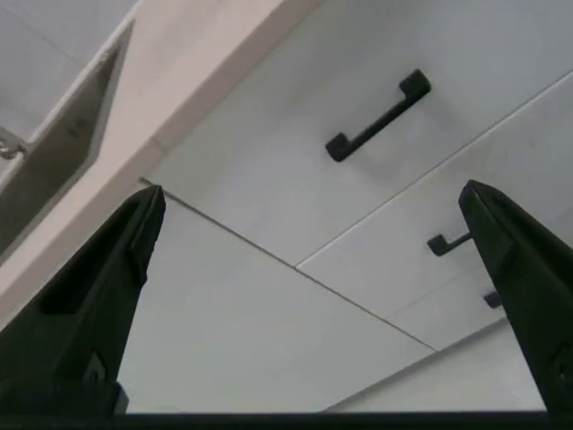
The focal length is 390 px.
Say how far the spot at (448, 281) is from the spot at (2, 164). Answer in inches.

38.2 inches.

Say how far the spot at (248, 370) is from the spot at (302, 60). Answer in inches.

17.4 inches.

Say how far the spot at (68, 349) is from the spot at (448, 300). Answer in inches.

20.9 inches.

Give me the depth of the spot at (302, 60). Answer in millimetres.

291 millimetres.

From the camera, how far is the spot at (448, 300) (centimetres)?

52.5 centimetres.

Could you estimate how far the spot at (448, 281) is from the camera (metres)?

0.498 metres.

